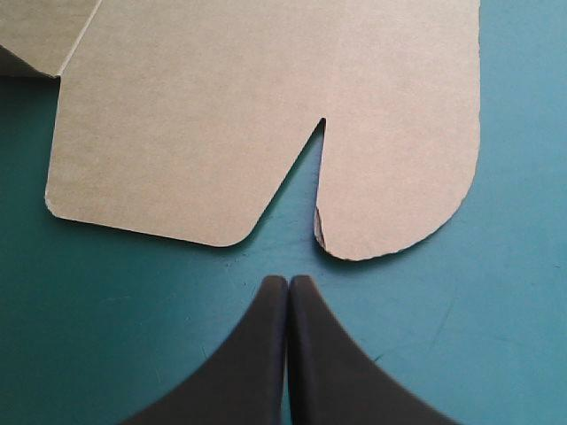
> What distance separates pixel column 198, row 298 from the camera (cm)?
Roughly 23.5 cm
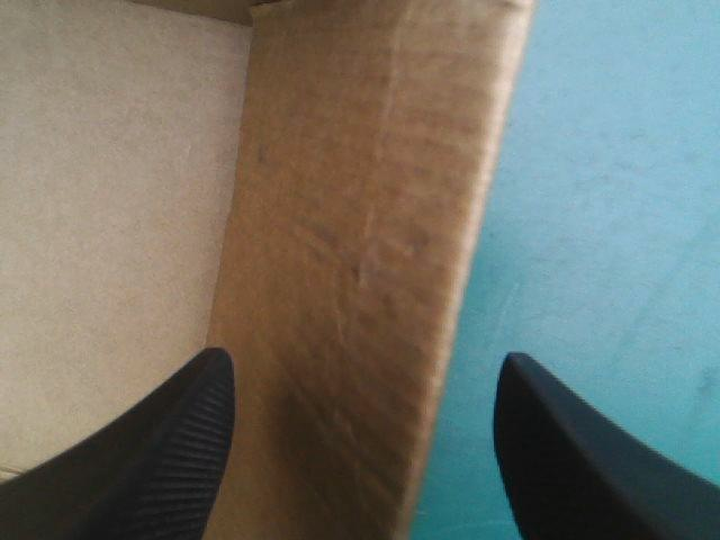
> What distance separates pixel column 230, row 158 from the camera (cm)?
Roughly 18.6 cm
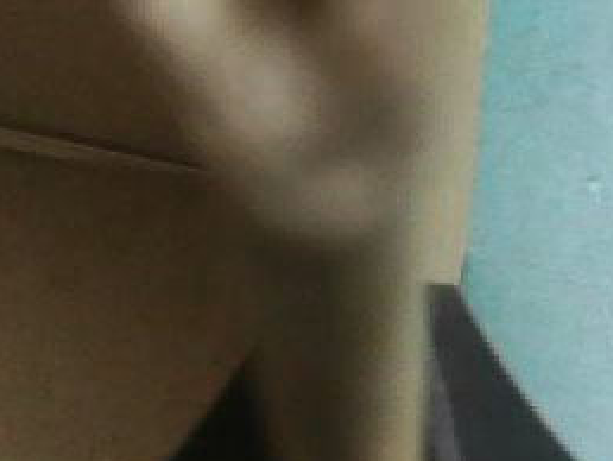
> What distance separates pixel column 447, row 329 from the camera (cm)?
Roughly 10.8 cm
